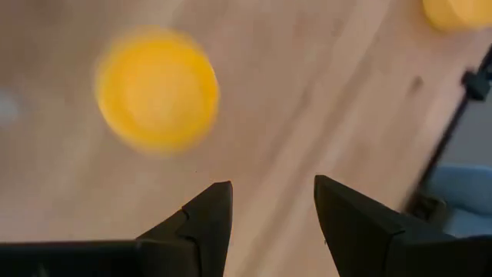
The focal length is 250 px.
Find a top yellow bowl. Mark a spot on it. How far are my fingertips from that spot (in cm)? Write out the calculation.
Where the fingertips would meet: pixel (271, 184), depth ≈ 11.0 cm
Top yellow bowl: pixel (156, 83), depth ≈ 29.6 cm
Ahead = object depth − fingertip depth = 29.6 − 11.0 = 18.6 cm
Right of the fingertips ≈ -11.9 cm
Down from the fingertips ≈ -8.8 cm
Total distance = √(ahead² + right² + down²) = √(18.6² + (-11.9)² + (-8.8)²) = 23.8 cm
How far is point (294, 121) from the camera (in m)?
0.344
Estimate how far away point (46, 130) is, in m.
0.278
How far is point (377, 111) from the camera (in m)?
0.371
